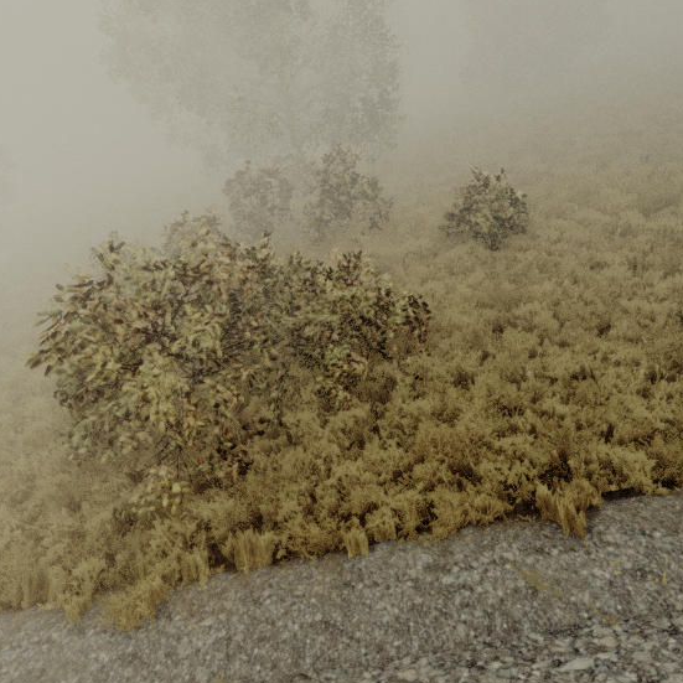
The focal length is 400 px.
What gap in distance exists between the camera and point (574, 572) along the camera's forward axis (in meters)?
3.79

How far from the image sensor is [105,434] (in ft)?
21.4

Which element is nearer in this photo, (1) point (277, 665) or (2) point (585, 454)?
(1) point (277, 665)

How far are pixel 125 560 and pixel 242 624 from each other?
238 cm

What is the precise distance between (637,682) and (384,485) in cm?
313

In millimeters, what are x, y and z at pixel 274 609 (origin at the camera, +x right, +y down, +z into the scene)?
(-684, 2763, 4181)

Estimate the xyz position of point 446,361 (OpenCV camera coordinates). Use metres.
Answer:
(1.99, 0.37, 7.43)

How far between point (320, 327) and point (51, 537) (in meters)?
5.05

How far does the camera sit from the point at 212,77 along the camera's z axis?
20980 millimetres

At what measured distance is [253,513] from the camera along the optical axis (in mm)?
5587

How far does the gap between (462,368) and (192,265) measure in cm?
478

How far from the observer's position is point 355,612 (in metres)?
3.96

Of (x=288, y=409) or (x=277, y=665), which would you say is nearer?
(x=277, y=665)

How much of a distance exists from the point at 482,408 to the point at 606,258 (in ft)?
18.1

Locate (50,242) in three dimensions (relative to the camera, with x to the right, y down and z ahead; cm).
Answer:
(-1939, -663, 2675)

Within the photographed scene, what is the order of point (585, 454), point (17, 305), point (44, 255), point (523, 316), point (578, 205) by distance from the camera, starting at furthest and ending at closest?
point (44, 255)
point (17, 305)
point (578, 205)
point (523, 316)
point (585, 454)

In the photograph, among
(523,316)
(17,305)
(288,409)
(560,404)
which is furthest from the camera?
(17,305)

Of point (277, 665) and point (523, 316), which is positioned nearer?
point (277, 665)

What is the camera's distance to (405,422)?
20.4 ft

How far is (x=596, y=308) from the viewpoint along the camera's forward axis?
280 inches
